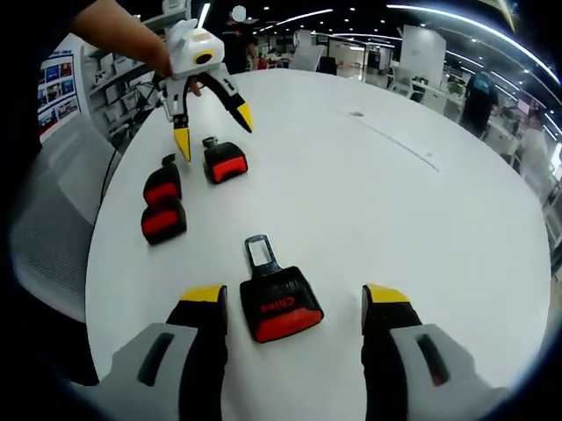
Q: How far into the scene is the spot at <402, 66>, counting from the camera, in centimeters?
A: 283.7cm
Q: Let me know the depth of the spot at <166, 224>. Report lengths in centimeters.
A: 16.0cm
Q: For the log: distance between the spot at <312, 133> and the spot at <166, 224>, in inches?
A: 11.1in
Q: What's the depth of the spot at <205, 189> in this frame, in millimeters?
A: 222mm
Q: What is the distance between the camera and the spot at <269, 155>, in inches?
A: 10.7in
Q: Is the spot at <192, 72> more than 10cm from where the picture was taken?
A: Yes
